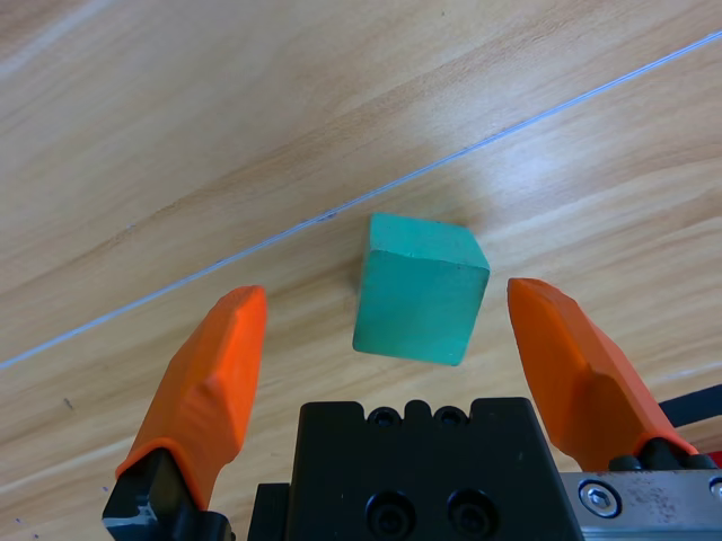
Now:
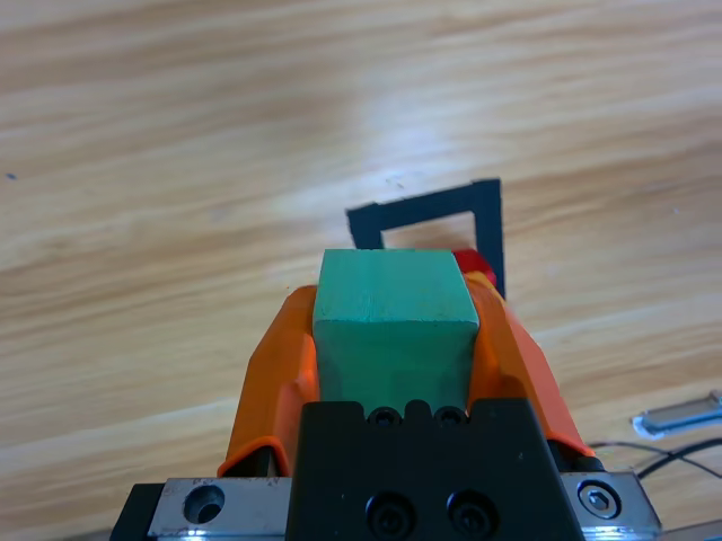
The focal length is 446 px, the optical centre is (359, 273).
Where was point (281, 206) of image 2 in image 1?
hidden
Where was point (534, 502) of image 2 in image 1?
on the gripper
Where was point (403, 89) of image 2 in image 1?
[649, 290]
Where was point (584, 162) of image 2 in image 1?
out of view
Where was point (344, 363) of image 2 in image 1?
moved
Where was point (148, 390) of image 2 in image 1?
out of view
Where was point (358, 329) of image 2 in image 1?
moved
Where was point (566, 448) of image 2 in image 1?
on the gripper
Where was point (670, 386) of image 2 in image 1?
out of view
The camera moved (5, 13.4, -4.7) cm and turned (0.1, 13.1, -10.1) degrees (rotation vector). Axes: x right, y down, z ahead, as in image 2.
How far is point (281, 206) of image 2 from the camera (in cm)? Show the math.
Match in image 1: hidden, so can't triangulate
Estimated depth ≈ 28.3 cm
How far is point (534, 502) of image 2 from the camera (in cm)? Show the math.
Match in image 1: it moves with the camera, so can't triangulate
Estimated depth ≈ 6.3 cm
